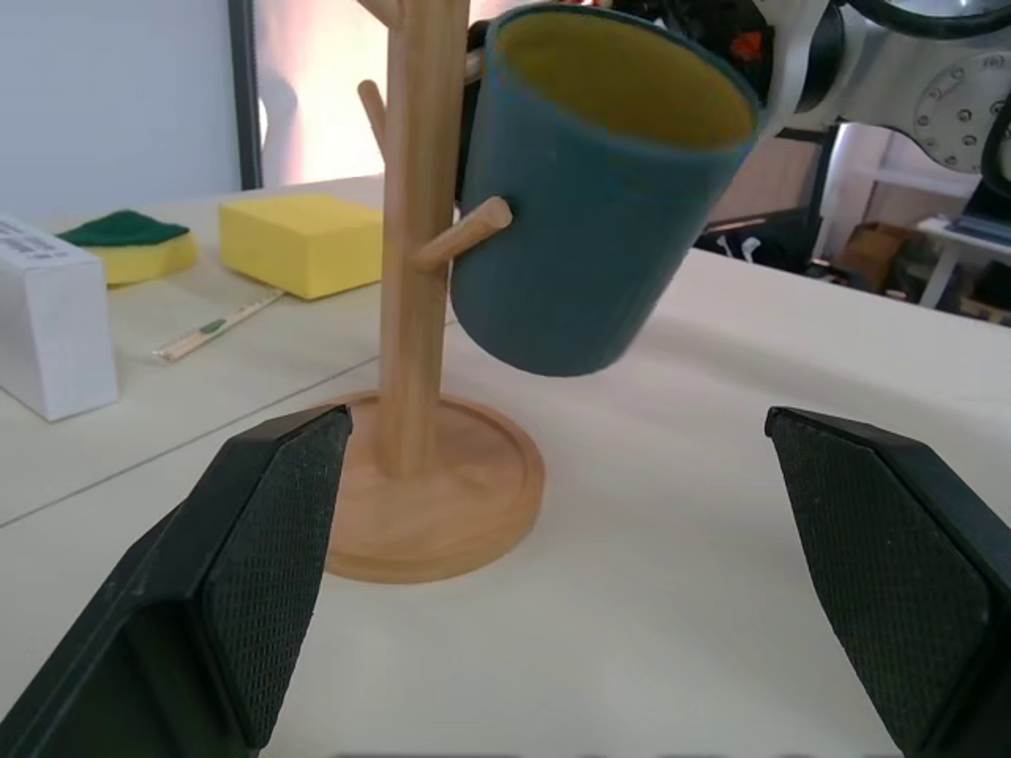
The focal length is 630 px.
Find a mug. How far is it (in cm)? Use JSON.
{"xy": [605, 206], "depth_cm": 17.5}
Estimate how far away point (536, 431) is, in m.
0.339
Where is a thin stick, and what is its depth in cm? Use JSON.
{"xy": [493, 213], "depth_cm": 18.7}
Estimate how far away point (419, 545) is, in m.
0.242
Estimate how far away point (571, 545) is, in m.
0.266
